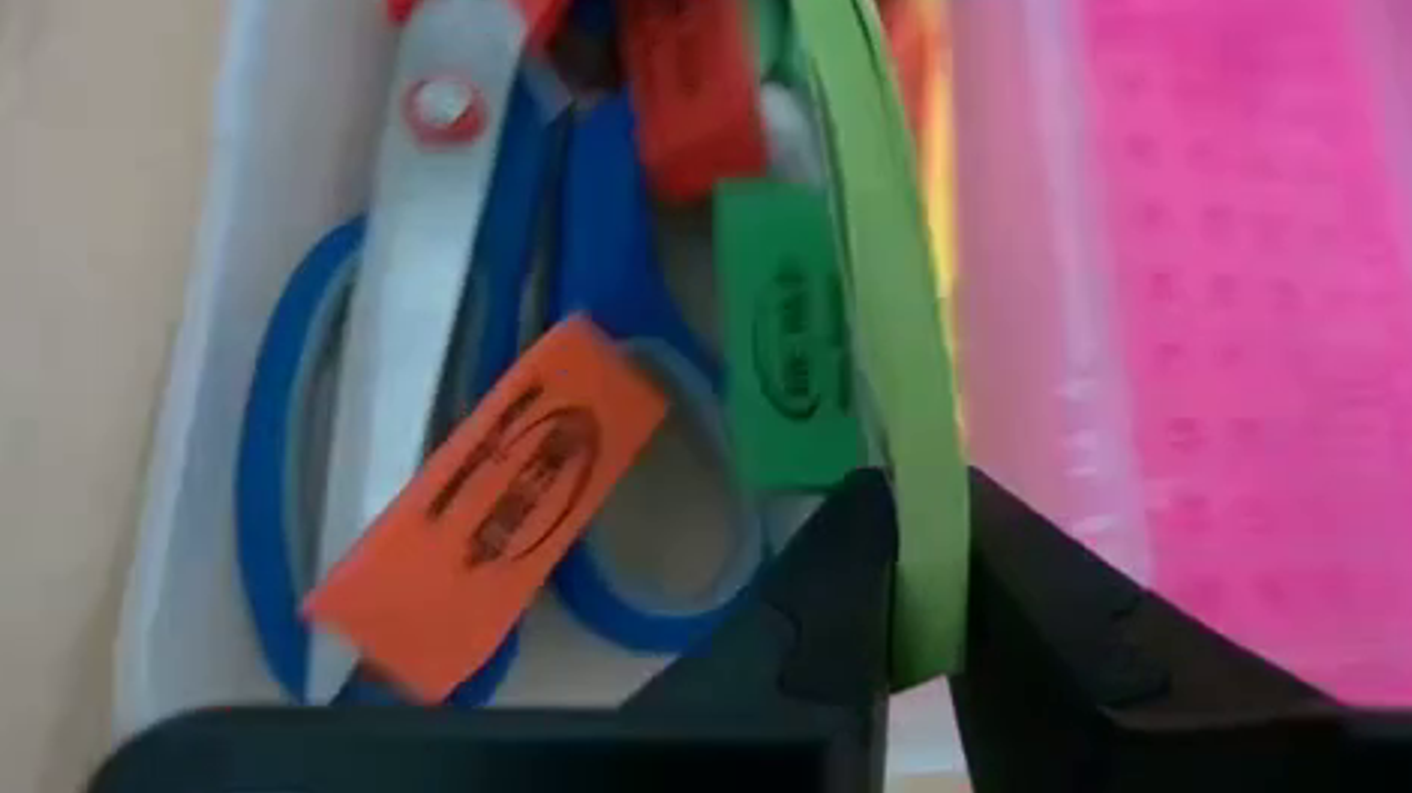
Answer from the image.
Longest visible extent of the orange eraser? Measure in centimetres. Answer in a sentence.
It measures roughly 4.9 centimeters.
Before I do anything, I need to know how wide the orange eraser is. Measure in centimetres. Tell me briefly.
Best guess: 2.1 centimeters.
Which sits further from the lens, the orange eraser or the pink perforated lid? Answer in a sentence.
The pink perforated lid sits farther back.
